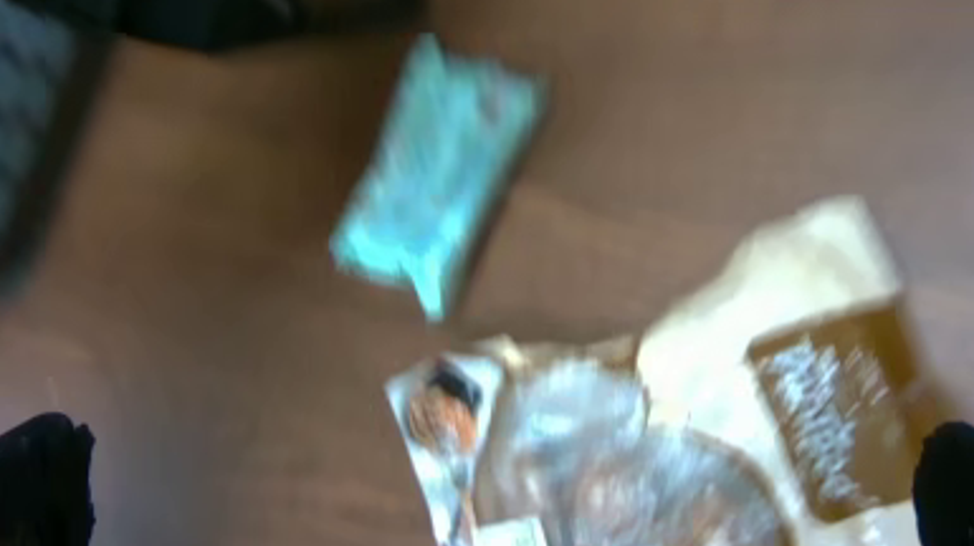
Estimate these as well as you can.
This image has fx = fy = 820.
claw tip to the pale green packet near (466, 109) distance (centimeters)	33.6
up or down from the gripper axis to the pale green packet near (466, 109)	down
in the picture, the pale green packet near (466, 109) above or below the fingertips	above
